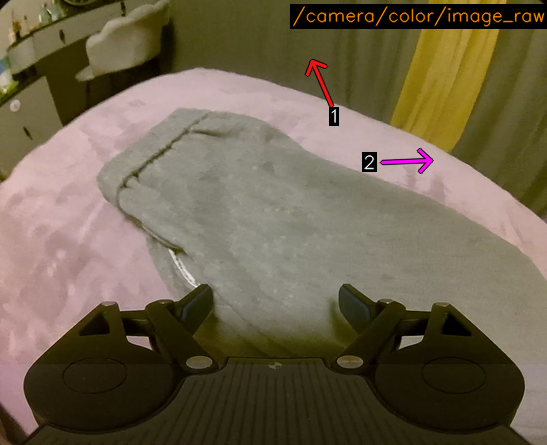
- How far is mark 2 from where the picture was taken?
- Approx. 0.356 metres.
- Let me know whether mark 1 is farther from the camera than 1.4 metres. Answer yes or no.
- No.
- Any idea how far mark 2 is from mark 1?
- Approx. 0.953 metres.
